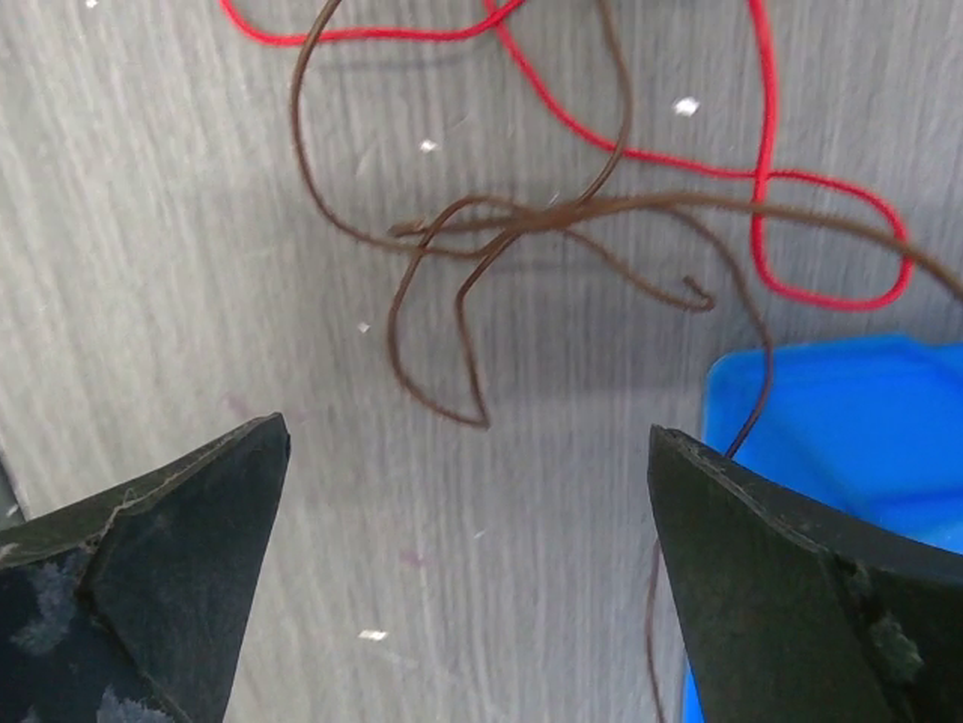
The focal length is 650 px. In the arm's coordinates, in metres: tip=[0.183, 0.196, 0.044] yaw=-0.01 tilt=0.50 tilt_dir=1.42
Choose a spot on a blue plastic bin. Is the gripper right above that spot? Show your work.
Blue plastic bin: pixel (930, 437)
Going straight down, the gripper lands at: (455, 376)
Error right in the image ≈ 0.097 m
Error up in the image ≈ 0.007 m, ignoring height (the point only appears below the landing spot because of the viewpoint)
Image right, in the arm's axes = (cos(yaw), sin(yaw)) = (cos(-0.01), sin(-0.01)) = (1.000, -0.010)
Image up, in the arm's axes = (-sin(yaw), cos(yaw)) = (0.010, 1.000)
Move = error right × image right + error up × image up = 0.097 × (1.000, -0.010) + 0.007 × (0.010, 1.000) = (0.097, 0.006) m
Target = tip + move = (0.183, 0.196) + (0.097, 0.006) = (0.280, 0.202) m
Length of the move = √(0.097² + 0.006²) = 0.097 m
Lined up (within 0.02 m)? 0.097 ≥ 0.02, so no
